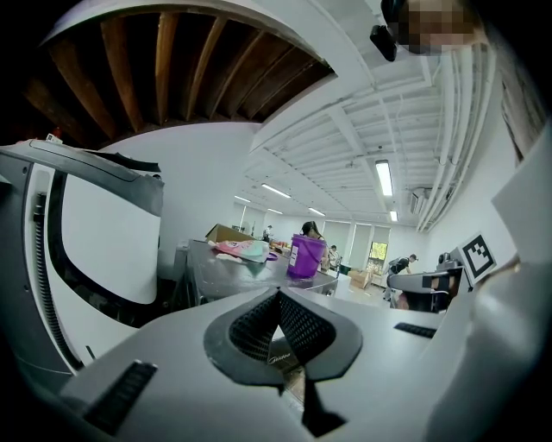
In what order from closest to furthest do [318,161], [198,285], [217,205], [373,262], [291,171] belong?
1. [198,285]
2. [217,205]
3. [318,161]
4. [291,171]
5. [373,262]

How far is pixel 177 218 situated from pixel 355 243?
503.8 cm

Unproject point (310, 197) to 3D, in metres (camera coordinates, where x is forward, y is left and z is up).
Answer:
(4.239, -1.201, 0.890)

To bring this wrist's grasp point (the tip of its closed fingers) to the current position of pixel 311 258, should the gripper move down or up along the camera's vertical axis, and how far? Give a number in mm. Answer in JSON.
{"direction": "down", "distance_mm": 90}

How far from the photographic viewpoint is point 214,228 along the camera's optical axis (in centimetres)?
109.8

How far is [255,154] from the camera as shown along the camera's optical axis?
8.237 feet

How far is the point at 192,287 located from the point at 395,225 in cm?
554.7

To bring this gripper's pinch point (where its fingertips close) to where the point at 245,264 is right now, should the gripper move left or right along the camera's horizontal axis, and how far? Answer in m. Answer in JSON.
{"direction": "left", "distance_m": 0.124}

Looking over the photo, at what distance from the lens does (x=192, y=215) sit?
132.6cm

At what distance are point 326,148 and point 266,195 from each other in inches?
104.22

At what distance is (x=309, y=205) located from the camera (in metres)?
4.752

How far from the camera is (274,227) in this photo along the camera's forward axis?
476.8cm

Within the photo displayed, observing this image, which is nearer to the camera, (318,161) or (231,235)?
(231,235)

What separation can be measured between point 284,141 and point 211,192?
1605mm

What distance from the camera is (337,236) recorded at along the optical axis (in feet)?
14.405

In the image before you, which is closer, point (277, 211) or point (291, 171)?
point (291, 171)

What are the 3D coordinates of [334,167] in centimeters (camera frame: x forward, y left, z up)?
(250.3, -125.3, 118.7)

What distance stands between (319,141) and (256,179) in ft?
8.240

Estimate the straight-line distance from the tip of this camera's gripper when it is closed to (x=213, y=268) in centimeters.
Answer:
32.4

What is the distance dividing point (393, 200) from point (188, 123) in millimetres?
4519

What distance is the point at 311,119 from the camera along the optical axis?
4.135 feet

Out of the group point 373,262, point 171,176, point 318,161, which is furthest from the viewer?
point 373,262

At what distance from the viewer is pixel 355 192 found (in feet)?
10.315

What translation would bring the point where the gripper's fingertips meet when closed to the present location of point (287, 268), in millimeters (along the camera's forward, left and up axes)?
(495, -52, -160)

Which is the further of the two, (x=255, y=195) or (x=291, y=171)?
(x=255, y=195)

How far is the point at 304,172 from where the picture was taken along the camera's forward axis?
307.0cm

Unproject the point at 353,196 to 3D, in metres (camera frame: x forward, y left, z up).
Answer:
(3.450, -2.289, 0.804)
